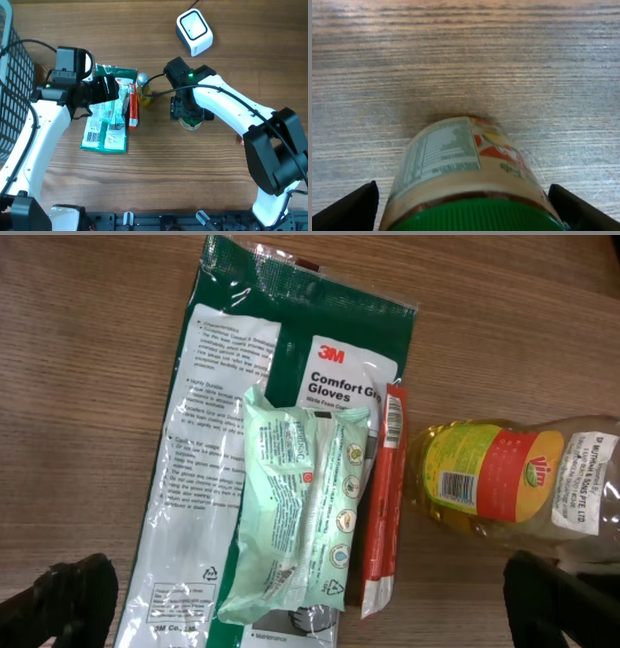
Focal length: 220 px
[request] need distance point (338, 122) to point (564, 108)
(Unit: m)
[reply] ~0.12 meters
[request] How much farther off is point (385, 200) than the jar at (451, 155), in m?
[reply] ~0.05 meters
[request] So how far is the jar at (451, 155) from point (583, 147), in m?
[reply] ~0.09 meters
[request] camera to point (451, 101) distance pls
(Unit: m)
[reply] ~0.11 meters
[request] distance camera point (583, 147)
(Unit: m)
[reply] ~0.13 meters
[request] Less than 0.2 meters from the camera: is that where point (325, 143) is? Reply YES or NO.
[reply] YES
